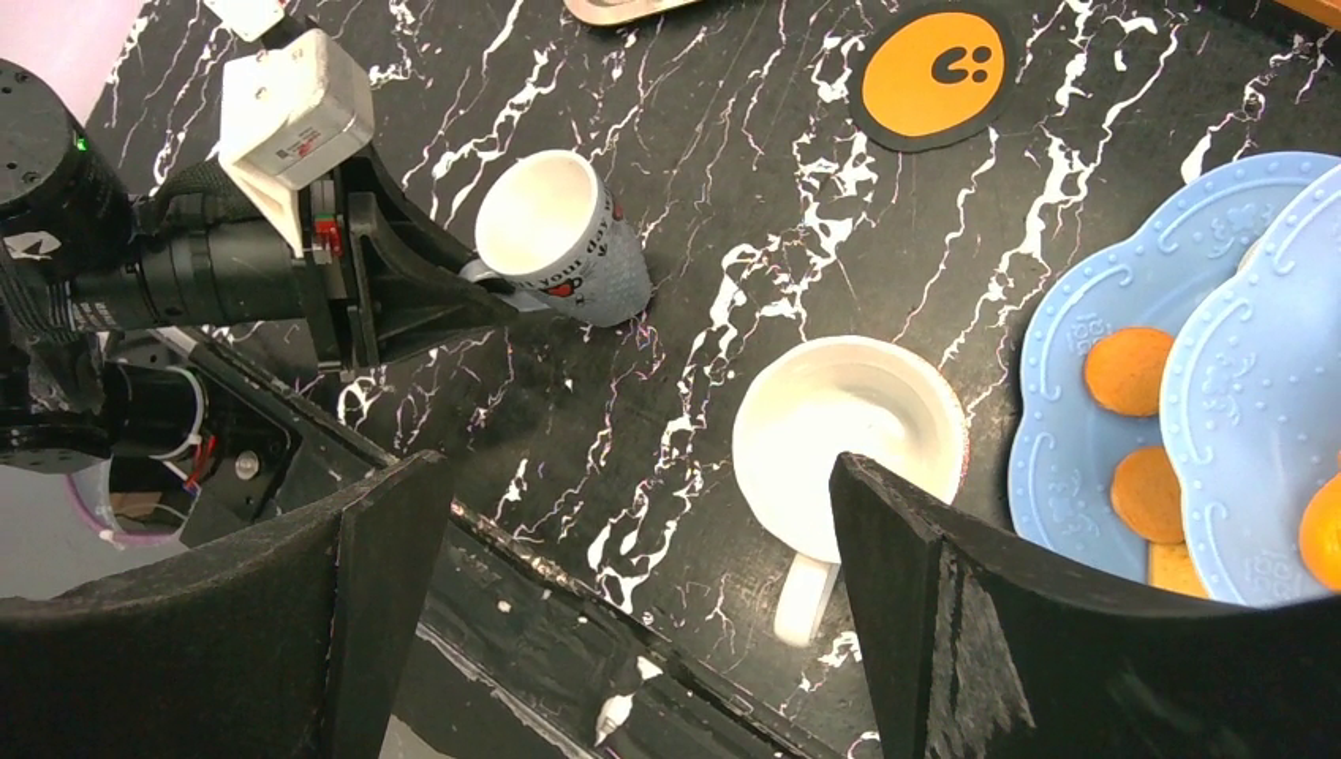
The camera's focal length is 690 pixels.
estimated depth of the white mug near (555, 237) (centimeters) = 34.4
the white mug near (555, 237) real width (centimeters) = 8.7
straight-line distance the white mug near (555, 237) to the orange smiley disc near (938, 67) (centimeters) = 22.7
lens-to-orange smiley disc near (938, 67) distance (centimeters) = 36.9
